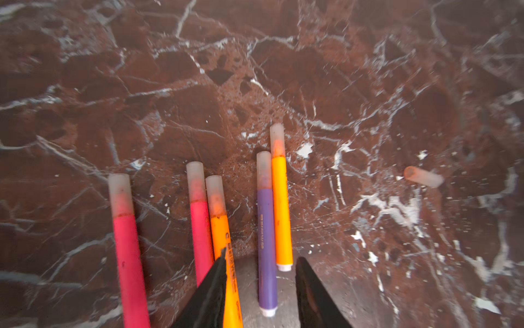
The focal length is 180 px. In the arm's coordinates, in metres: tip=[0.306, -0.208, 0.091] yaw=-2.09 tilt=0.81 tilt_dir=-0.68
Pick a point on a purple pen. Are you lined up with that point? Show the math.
Purple pen: pixel (268, 302)
Going straight down, the gripper lands at: (244, 252)
Error right in the image ≈ 0.018 m
Error up in the image ≈ -0.034 m
Image right, in the arm's axes = (cos(yaw), sin(yaw)) = (cos(-2.09), sin(-2.09)) = (-0.496, -0.868)
Image up, in the arm's axes = (-sin(yaw), cos(yaw)) = (0.868, -0.496)
Move = error right · image right + error up · image up = 0.018 · (-0.496, -0.868) + (-0.034) · (0.868, -0.496) = (-0.038, 0.001) m
Target = tip + move = (0.306, -0.208) + (-0.038, 0.001) = (0.268, -0.207) m
Length of the move = √((-0.038)² + 0.001²) = 0.038 m
Lined up (within 0.02 m)? 0.038 ≥ 0.02, so no
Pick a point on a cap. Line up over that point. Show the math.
Cap: pixel (213, 181)
Going straight down, the gripper lands at: (244, 252)
Error right in the image ≈ -0.032 m
Error up in the image ≈ 0.060 m
Image right, in the arm's axes = (cos(yaw), sin(yaw)) = (cos(-2.09), sin(-2.09)) = (-0.496, -0.868)
Image up, in the arm's axes = (-sin(yaw), cos(yaw)) = (0.868, -0.496)
Move = error right · image right + error up · image up = -0.032 · (-0.496, -0.868) + 0.060 · (0.868, -0.496) = (0.068, -0.002) m
Target = tip + move = (0.306, -0.208) + (0.068, -0.002) = (0.374, -0.210) m
Length of the move = √(0.068² + (-0.002)²) = 0.068 m
Lined up before the move (within 0.02 m)? 0.068 ≥ 0.02, so no
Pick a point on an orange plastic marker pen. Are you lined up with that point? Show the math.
Orange plastic marker pen: pixel (281, 202)
Going straight down, the gripper lands at: (244, 252)
Error right in the image ≈ 0.032 m
Error up in the image ≈ 0.043 m
Image right, in the arm's axes = (cos(yaw), sin(yaw)) = (cos(-2.09), sin(-2.09)) = (-0.496, -0.868)
Image up, in the arm's axes = (-sin(yaw), cos(yaw)) = (0.868, -0.496)
Move = error right · image right + error up · image up = 0.032 · (-0.496, -0.868) + 0.043 · (0.868, -0.496) = (0.021, -0.049) m
Target = tip + move = (0.306, -0.208) + (0.021, -0.049) = (0.327, -0.257) m
Length of the move = √(0.021² + (-0.049)²) = 0.053 m
Lined up (within 0.02 m)? 0.053 ≥ 0.02, so no
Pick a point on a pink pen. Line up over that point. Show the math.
Pink pen: pixel (124, 224)
Going straight down, the gripper lands at: (244, 252)
Error right in the image ≈ -0.101 m
Error up in the image ≈ 0.023 m
Image right, in the arm's axes = (cos(yaw), sin(yaw)) = (cos(-2.09), sin(-2.09)) = (-0.496, -0.868)
Image up, in the arm's axes = (-sin(yaw), cos(yaw)) = (0.868, -0.496)
Move = error right · image right + error up · image up = -0.101 · (-0.496, -0.868) + 0.023 · (0.868, -0.496) = (0.070, 0.076) m
Target = tip + move = (0.306, -0.208) + (0.070, 0.076) = (0.376, -0.132) m
Length of the move = √(0.070² + 0.076²) = 0.103 m
Lined up before the move (within 0.02 m)? 0.103 ≥ 0.02, so no
